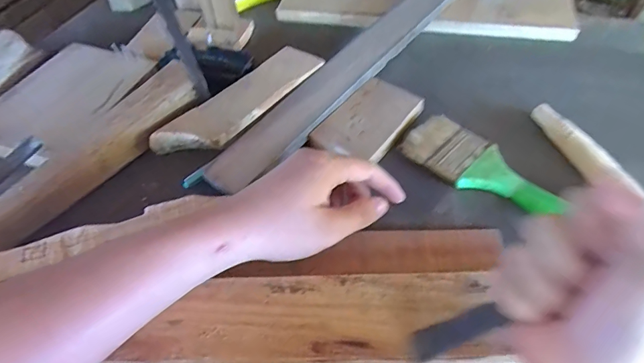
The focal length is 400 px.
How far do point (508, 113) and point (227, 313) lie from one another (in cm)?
35.6

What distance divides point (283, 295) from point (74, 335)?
0.133 metres

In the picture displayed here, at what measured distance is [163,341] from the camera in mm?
277

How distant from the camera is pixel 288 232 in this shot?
0.933ft

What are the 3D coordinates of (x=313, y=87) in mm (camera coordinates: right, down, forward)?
(-9, -103, 438)

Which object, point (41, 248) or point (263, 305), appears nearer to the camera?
point (263, 305)

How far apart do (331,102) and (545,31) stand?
0.291 m

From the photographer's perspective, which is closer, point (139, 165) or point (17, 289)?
point (17, 289)

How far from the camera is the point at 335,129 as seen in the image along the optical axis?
1.330 feet

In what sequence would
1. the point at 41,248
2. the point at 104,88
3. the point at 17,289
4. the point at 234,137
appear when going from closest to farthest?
the point at 17,289
the point at 41,248
the point at 234,137
the point at 104,88

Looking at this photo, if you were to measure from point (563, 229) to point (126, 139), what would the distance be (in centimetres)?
38.2

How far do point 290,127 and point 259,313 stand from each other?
0.192m

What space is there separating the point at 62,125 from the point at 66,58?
0.139 meters

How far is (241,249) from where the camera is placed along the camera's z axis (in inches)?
10.84

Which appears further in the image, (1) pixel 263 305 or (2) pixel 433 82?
(2) pixel 433 82

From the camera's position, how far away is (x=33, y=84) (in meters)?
0.474

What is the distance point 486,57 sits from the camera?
1.564 feet

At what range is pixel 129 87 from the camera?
45.1 cm

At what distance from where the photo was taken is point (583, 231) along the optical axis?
215 millimetres

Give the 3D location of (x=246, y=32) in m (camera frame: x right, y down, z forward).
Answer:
(-0.101, -0.199, 0.535)

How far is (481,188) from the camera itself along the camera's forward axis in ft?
1.194

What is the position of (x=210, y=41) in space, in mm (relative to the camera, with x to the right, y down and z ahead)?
(-145, -182, 519)

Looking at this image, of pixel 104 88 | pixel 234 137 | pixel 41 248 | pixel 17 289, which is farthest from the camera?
pixel 104 88
